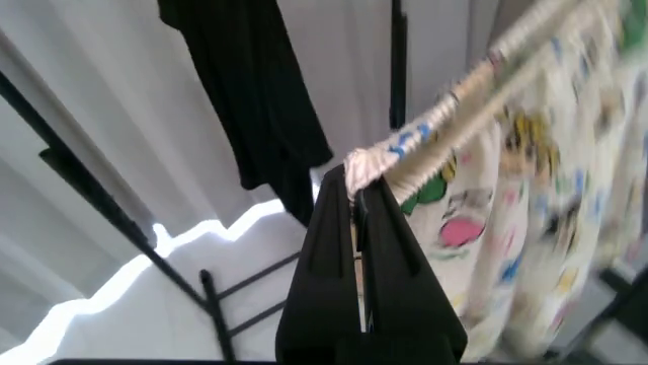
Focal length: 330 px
depth of the point at (149, 95) - 98.7 cm
depth of the point at (27, 18) - 76.8 cm
depth of the point at (166, 212) - 127.1 cm
depth of the point at (53, 325) - 109.7 cm
depth of the point at (62, 281) - 119.3 cm
depth of the point at (119, 300) - 113.4 cm
the point at (204, 212) camera distance - 133.6 cm
